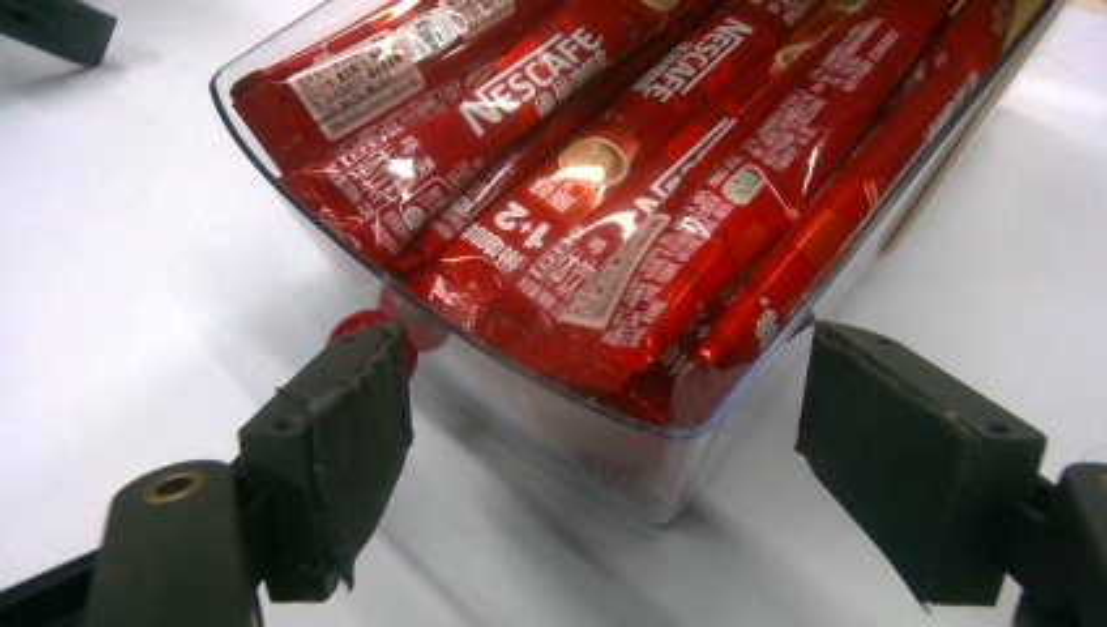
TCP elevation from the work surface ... 1.2 inches
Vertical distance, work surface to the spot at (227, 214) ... 0.0 inches
